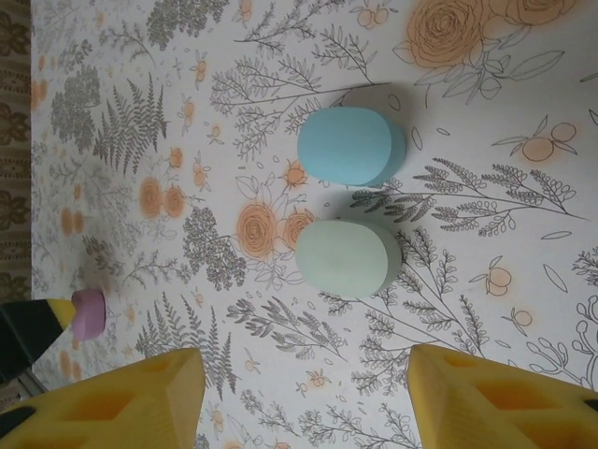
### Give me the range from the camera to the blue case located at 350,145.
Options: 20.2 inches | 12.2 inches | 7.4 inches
7.4 inches

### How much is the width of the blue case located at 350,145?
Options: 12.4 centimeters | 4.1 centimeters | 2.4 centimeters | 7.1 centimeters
4.1 centimeters

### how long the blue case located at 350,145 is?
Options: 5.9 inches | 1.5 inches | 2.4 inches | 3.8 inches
2.4 inches

